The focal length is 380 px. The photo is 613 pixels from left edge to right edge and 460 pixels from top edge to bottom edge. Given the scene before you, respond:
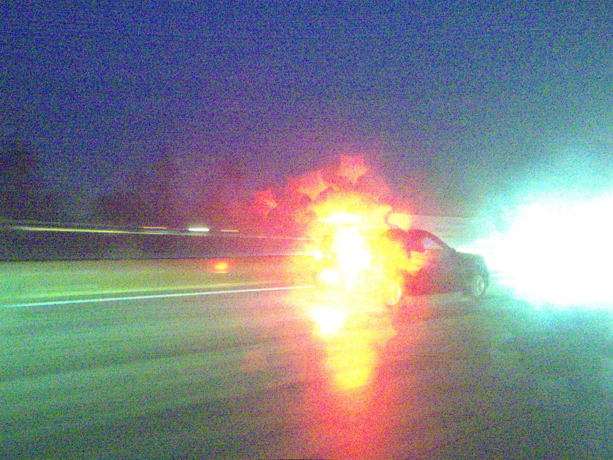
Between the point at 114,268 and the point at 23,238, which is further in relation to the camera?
the point at 23,238

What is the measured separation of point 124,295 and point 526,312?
335 inches

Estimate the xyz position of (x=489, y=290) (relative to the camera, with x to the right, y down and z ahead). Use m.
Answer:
(4.83, 1.53, 10.09)

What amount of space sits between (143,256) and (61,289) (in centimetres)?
198

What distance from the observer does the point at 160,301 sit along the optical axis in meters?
7.61

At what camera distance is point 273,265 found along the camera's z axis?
21.4 feet

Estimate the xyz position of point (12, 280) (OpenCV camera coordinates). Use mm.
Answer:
(-6731, 1111, 8485)

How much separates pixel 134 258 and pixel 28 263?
2.29m

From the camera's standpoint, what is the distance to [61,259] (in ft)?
29.6

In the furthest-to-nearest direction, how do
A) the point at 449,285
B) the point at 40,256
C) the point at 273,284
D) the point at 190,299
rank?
the point at 449,285 > the point at 40,256 > the point at 190,299 > the point at 273,284

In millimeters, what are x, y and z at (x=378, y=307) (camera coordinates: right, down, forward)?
(1450, 1493, 7619)

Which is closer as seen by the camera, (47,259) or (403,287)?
(403,287)

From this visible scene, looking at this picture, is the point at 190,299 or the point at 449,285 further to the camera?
the point at 449,285

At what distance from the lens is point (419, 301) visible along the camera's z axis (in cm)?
833

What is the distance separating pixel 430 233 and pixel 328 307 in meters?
28.2

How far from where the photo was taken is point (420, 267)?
8.44 metres

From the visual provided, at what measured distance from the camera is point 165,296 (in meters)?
8.64

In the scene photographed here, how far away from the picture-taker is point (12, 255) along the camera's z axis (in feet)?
28.8

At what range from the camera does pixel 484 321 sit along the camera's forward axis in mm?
6500

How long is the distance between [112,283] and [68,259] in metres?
1.15

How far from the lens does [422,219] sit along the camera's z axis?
32973mm

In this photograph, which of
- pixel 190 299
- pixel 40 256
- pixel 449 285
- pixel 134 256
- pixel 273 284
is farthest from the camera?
pixel 449 285

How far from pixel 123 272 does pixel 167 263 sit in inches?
43.9
